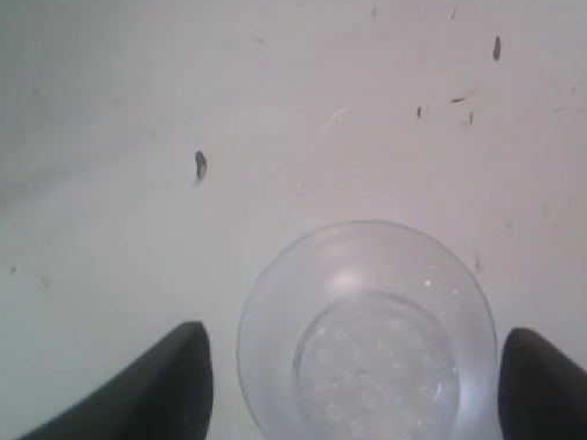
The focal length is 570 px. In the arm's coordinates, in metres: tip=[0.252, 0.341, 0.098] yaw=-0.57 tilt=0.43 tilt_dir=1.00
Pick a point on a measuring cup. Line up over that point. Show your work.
Measuring cup: at (365, 350)
Spot straight below the gripper: (350, 340)
Gap right in the picture ~ 0.006 m
Gap up in the picture ~ -0.003 m
Picture right, in the arm's axes = (cos(yaw), sin(yaw)) = (cos(-0.57), sin(-0.57)) = (0.842, -0.540)
Picture up, in the arm's axes = (-sin(yaw), cos(yaw)) = (0.540, 0.842)
Move = gap right * picture right + gap up * picture up = 0.006 * (0.842, -0.540) + (-0.003) * (0.540, 0.842) = (0.003, -0.006) m
New position = tip + move = (0.252, 0.341) + (0.003, -0.006) = (0.255, 0.335) m
Length of the move = sqrt(0.003**2 + (-0.006)**2) = 0.007 m
Lined up before moving (within 0.02 m)? 0.007 < 0.02, so yes
